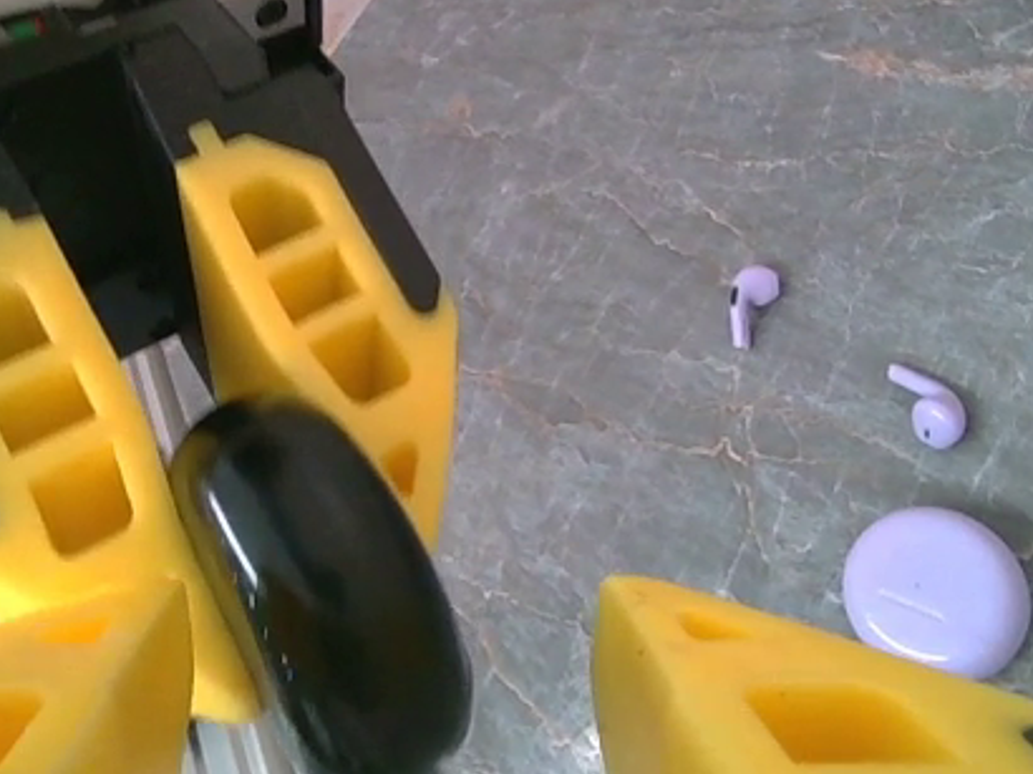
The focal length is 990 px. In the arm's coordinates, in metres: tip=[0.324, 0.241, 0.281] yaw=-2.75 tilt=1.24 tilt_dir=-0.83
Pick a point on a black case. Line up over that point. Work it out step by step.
Black case: pixel (323, 601)
Where the gripper would land: (400, 624)
Offset right in the picture ≈ -0.006 m
Offset up in the picture ≈ 0.002 m
Picture right, in the arm's axes = (cos(yaw), sin(yaw)) = (cos(-2.75), sin(-2.75)) = (-0.924, -0.382)
Picture up, in the arm's axes = (-sin(yaw), cos(yaw)) = (0.382, -0.924)
Move = offset right × picture right + offset up × picture up = -0.006 × (-0.924, -0.382) + 0.002 × (0.382, -0.924) = (0.006, 0.000) m
Goal = tip + move = (0.324, 0.241) + (0.006, 0.000) = (0.330, 0.241) m
Length of the move = √(0.006² + 0.000²) = 0.006 m
Lined up before the move (within 0.02 m)? 0.006 < 0.02, so yes
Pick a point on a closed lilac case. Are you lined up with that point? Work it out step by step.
Closed lilac case: pixel (935, 586)
Where the gripper would land: (400, 624)
Offset right in the picture ≈ -0.018 m (measured parallel to the ground, though from here the point appears right of the landing spot)
Offset up in the picture ≈ 0.063 m
Picture right, in the arm's axes = (cos(yaw), sin(yaw)) = (cos(-2.75), sin(-2.75)) = (-0.924, -0.382)
Picture up, in the arm's axes = (-sin(yaw), cos(yaw)) = (0.382, -0.924)
Move = offset right × picture right + offset up × picture up = -0.018 × (-0.924, -0.382) + 0.063 × (0.382, -0.924) = (0.041, -0.051) m
Goal = tip + move = (0.324, 0.241) + (0.041, -0.051) = (0.365, 0.190) m
Length of the move = √(0.041² + (-0.051)²) = 0.065 m
Lined up (within 0.02 m)? 0.065 ≥ 0.02, so no
